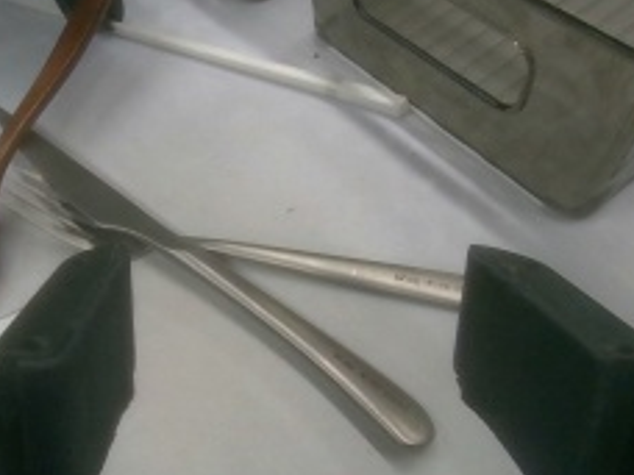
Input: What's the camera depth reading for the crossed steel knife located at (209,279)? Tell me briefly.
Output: Depth: 8.5 inches.
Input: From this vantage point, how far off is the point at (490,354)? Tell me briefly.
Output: About 3.7 inches from the camera.
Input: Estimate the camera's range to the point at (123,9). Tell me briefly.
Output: Roughly 12.4 inches.
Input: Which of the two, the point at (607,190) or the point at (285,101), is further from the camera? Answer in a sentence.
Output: The farther one is the point at (285,101).
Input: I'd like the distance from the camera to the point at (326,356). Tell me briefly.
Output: Estimated at 7.9 inches.
